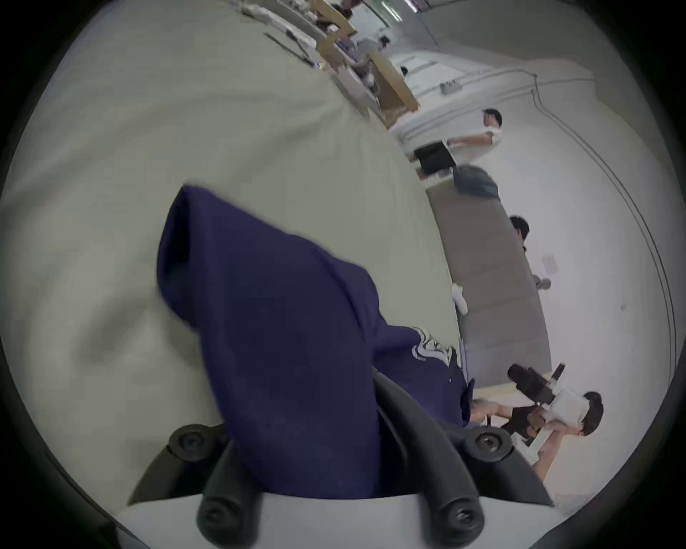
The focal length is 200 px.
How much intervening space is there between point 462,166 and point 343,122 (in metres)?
0.878

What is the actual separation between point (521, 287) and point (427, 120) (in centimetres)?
359.0

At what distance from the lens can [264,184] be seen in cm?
16.9

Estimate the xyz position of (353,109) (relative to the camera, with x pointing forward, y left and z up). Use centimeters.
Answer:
(50.3, -3.2, 52.3)

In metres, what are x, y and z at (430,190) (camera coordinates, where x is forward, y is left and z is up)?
(1.115, -0.540, 0.523)

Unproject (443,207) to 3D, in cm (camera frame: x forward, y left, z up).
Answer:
(101.8, -56.3, 38.2)

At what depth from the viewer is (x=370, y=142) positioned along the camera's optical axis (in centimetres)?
51.0

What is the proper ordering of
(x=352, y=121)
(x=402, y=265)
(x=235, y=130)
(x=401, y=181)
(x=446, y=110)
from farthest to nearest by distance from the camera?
(x=446, y=110), (x=401, y=181), (x=352, y=121), (x=402, y=265), (x=235, y=130)

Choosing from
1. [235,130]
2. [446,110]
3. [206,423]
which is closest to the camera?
[206,423]

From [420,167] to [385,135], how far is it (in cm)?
144.4

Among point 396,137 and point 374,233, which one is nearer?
point 374,233

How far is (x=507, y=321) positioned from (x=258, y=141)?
934 millimetres

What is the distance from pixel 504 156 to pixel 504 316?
116.38 inches

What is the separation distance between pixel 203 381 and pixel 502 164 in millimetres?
3495

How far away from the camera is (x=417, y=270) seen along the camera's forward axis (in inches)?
17.41

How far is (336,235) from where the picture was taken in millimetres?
234

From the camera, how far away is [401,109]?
3.821 feet

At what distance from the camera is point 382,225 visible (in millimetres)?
357

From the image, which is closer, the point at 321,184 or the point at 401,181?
the point at 321,184

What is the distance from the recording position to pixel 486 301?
71.4 cm

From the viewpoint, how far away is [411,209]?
589mm

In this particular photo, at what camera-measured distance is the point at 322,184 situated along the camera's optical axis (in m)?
0.243

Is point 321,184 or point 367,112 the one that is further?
point 367,112
